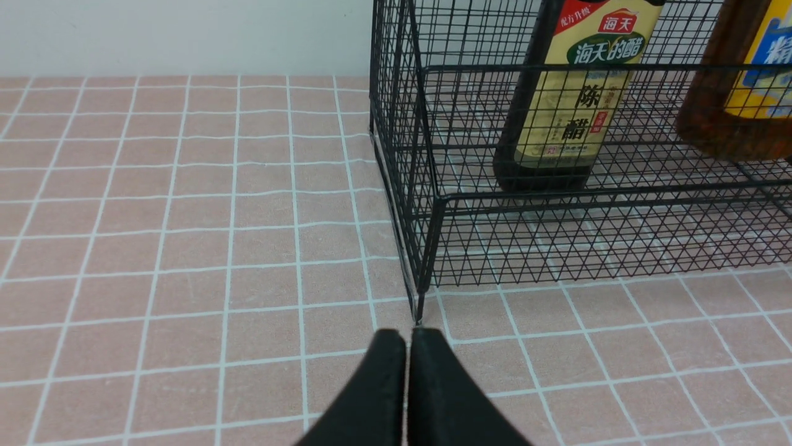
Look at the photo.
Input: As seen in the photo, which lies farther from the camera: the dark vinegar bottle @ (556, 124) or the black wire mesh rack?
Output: black wire mesh rack
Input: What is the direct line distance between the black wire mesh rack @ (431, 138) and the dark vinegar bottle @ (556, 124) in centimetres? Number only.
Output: 17.2
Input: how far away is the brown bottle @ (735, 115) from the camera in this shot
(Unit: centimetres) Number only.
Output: 40.5
